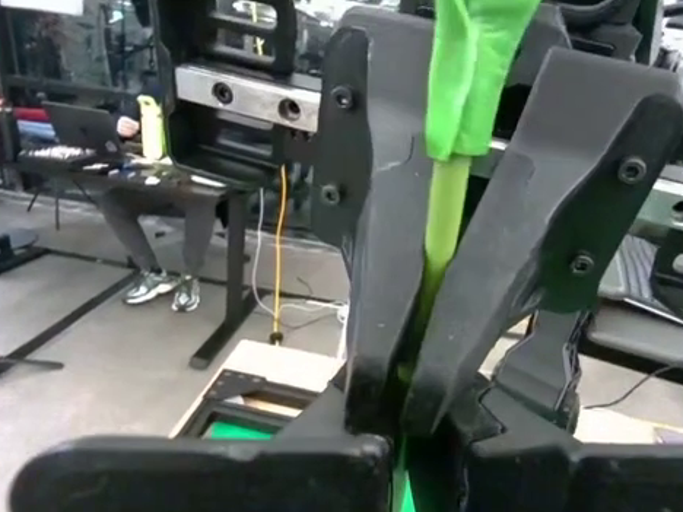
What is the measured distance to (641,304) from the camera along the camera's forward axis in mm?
781

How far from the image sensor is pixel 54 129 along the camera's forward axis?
198.6cm

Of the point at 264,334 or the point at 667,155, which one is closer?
the point at 667,155

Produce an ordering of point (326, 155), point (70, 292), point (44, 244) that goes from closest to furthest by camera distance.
point (326, 155)
point (70, 292)
point (44, 244)

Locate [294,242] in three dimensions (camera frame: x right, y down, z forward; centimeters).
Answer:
(-32.7, -9.1, 332.2)

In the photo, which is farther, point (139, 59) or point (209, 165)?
point (139, 59)

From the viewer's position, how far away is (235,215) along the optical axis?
196.4 cm

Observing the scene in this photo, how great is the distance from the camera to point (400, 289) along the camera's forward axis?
0.253ft

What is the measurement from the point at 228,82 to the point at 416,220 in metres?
0.082

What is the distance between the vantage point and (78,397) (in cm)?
172.2

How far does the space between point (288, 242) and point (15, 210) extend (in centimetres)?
183.3

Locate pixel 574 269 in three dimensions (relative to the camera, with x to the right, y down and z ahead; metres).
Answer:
(0.056, 0.003, 0.111)

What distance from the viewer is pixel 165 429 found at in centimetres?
162.0

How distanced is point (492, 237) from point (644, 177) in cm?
4.3

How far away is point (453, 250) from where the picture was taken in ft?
0.255

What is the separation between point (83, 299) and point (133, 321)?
0.332 meters

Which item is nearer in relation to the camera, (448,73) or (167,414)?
(448,73)

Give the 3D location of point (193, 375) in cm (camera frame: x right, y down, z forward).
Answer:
(-58.7, 47.6, 189.3)

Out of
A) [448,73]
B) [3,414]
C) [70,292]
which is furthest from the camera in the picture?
[70,292]

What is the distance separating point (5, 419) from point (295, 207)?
2103mm

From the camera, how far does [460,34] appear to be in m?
0.065

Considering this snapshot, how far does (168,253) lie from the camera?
278.3 cm

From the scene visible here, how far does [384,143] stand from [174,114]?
8.3cm
